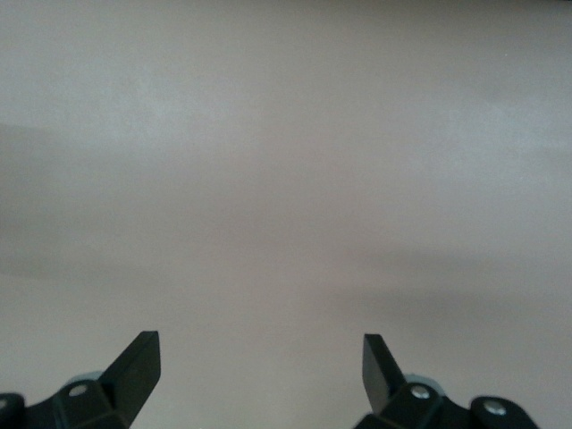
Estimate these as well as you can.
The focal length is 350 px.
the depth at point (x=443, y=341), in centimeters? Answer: 59.4 centimeters
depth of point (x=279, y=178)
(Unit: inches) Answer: 22.1 inches
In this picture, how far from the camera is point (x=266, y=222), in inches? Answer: 22.4 inches
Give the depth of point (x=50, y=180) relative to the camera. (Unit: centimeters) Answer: 56.5 centimeters
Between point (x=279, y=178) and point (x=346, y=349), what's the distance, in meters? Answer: 0.317 meters
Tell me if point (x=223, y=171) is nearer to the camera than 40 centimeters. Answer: no
